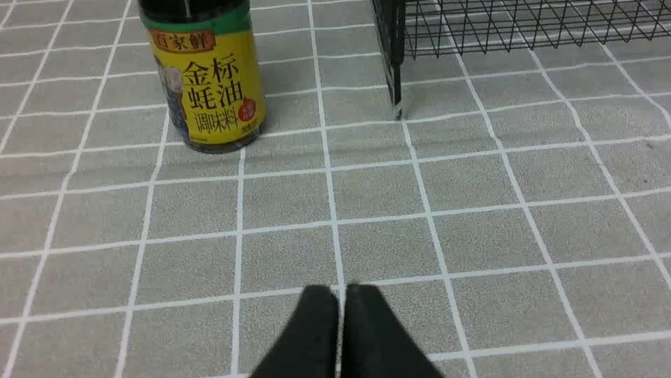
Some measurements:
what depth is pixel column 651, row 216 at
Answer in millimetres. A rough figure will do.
311

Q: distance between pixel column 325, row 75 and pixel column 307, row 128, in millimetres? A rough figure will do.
60

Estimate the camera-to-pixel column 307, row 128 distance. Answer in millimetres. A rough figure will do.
376

